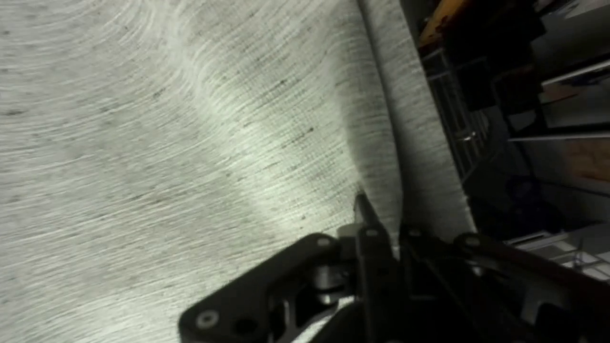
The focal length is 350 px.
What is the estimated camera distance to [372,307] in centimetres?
8.3

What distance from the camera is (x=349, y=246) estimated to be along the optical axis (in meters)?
0.128

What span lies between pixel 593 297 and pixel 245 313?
9.1cm

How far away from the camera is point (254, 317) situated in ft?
0.292

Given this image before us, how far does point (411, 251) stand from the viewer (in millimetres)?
117

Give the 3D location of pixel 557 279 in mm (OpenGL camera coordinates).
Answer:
(71, -31, -100)

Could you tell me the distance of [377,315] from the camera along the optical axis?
8.0cm

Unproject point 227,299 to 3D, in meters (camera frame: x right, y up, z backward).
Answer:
(-0.022, -0.034, -0.094)

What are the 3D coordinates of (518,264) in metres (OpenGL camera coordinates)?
(0.065, -0.028, -0.107)

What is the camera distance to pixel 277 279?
0.332 ft

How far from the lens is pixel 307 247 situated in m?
0.118

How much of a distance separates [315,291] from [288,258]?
0.071 feet

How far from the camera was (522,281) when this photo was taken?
4.13 inches

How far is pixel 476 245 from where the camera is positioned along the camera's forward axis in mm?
118
